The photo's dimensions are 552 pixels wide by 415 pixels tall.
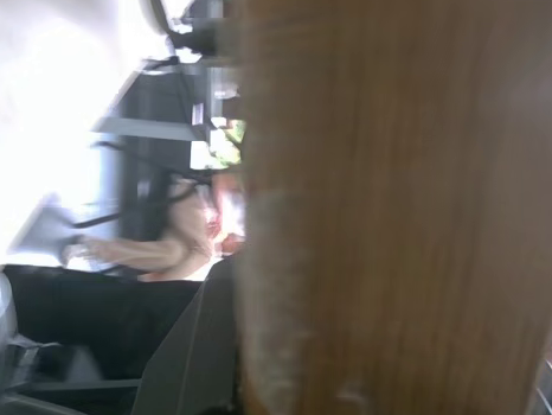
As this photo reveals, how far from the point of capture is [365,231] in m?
0.054

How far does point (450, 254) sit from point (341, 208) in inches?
0.56

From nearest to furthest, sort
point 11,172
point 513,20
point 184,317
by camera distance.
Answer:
point 513,20 < point 184,317 < point 11,172

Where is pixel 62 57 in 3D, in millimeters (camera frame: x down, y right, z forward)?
(-70, -99, 217)

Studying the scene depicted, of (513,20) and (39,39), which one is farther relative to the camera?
(39,39)

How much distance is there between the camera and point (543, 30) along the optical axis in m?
0.047

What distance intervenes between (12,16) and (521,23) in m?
0.190

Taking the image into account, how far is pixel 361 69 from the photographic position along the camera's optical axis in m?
0.049

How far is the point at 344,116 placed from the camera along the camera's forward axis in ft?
0.165

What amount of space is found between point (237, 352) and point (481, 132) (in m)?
0.042

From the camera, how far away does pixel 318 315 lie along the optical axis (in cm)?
5.7

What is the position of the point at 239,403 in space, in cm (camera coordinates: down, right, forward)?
(2.6, -0.5, 6.1)

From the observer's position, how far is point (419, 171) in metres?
0.052

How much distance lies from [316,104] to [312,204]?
0.011 metres

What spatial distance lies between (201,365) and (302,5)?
0.153 ft

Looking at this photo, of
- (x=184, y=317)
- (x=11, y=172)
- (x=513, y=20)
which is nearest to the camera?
(x=513, y=20)

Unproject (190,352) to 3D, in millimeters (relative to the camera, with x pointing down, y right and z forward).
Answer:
(21, -12, 65)

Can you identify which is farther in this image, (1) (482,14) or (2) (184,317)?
(2) (184,317)

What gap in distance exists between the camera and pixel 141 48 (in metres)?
0.297

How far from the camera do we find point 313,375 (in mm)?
59

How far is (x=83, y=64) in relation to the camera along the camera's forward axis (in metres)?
0.236

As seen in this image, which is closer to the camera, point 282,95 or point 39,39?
point 282,95

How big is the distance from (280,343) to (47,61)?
196mm
